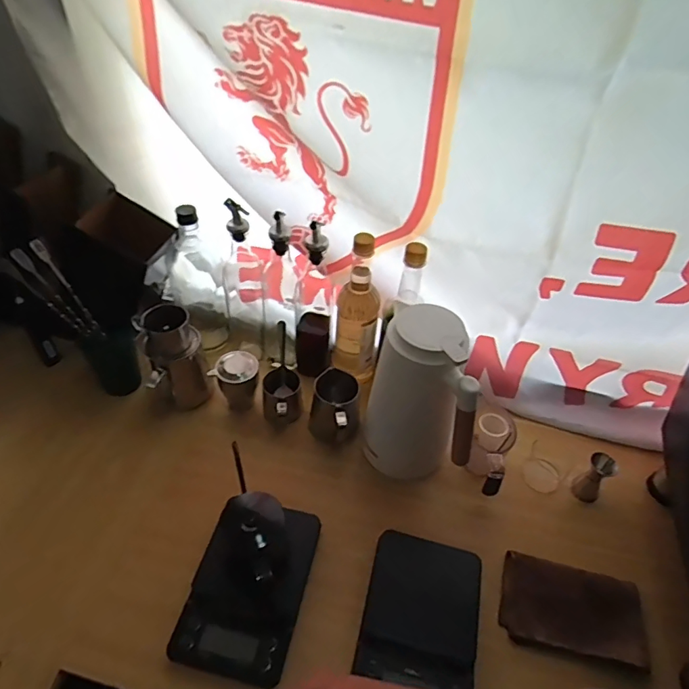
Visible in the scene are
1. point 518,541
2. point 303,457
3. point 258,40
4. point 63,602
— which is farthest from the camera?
point 303,457

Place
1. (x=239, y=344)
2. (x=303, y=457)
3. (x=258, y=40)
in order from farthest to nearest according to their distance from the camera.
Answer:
(x=239, y=344) → (x=303, y=457) → (x=258, y=40)

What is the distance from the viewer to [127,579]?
61.4cm

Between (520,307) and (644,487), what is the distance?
0.32 m

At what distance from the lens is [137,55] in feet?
1.94

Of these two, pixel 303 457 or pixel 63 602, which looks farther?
pixel 303 457

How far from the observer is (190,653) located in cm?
53.7

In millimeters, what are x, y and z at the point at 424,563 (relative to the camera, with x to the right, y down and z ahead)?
(99, 270, 607)

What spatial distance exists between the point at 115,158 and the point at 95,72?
10.8cm

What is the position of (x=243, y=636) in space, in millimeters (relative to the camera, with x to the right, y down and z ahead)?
(-115, 332, 560)

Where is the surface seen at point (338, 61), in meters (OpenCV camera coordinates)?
(-0.007, -0.310, 0.540)

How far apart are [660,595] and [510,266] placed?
0.45 metres

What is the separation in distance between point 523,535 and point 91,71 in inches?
33.03

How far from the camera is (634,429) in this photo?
2.563 feet

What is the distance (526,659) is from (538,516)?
183 mm

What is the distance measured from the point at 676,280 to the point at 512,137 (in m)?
0.27

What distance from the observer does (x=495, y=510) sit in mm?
685

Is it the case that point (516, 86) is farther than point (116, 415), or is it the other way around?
point (116, 415)

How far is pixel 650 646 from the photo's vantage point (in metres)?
0.57

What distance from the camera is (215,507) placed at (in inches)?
26.16

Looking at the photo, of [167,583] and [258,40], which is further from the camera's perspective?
[167,583]

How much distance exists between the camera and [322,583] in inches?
23.96

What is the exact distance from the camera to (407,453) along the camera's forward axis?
69.7 cm
